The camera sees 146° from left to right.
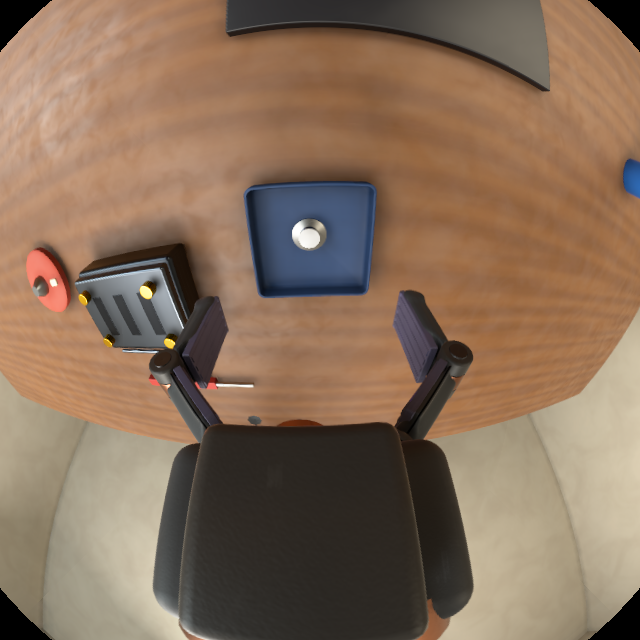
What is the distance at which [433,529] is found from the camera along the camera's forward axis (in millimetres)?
35

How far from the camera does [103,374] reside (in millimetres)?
391

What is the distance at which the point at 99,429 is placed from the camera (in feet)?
6.256

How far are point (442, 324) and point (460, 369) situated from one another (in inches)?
10.61

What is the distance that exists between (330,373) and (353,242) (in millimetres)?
211

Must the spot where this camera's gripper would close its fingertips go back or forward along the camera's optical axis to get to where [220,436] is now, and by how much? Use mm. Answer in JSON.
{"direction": "back", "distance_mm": 103}

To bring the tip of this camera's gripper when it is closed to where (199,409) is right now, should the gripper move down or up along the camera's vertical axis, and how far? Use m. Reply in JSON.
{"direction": "down", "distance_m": 0.036}

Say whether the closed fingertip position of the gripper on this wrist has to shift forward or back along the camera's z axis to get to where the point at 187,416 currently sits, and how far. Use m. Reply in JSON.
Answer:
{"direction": "back", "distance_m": 0.057}

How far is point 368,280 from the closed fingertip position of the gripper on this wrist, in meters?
0.141

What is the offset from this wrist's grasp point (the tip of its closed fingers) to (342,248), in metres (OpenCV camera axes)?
(0.029, -0.069, 0.118)

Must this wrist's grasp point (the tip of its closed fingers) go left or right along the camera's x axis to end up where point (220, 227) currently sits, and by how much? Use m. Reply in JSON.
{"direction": "left", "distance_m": 0.098}

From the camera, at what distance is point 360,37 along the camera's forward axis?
118 mm

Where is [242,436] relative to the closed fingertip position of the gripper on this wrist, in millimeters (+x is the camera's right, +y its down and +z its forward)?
(-6, 23, -102)

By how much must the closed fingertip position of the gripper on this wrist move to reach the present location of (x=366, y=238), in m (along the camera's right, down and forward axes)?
(0.053, -0.078, 0.109)

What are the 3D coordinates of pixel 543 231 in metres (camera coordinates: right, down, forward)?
(0.306, -0.121, 0.233)

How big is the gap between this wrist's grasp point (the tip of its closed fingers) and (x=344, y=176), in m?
0.152

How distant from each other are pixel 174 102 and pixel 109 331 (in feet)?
0.926

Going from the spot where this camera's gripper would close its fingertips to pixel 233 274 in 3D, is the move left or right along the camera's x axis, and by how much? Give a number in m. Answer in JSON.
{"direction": "left", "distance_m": 0.093}

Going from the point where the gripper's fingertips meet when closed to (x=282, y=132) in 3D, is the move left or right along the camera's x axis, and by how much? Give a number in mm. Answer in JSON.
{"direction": "left", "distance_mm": 28}

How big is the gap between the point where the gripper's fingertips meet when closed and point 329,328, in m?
0.192
